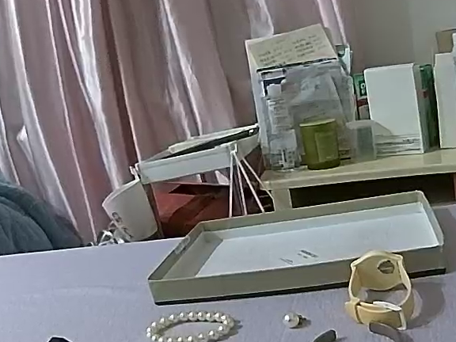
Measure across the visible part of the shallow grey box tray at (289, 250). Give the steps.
Actual span ≈ 32.1 cm
Edges: (153, 270), (440, 229)
Span in the image = sqrt((440 - 153)^2 + (270 - 229)^2) = 290 px
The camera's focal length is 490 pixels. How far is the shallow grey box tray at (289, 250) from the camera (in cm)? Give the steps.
Depth = focal length * actual span / span in the image = 490 * 32.1 / 290 = 54.2 cm
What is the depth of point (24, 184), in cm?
144.5
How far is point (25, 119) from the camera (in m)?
1.361
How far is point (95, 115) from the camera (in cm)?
129.6
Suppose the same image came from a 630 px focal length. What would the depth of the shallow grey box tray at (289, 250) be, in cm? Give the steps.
Depth = focal length * actual span / span in the image = 630 * 32.1 / 290 = 69.7 cm
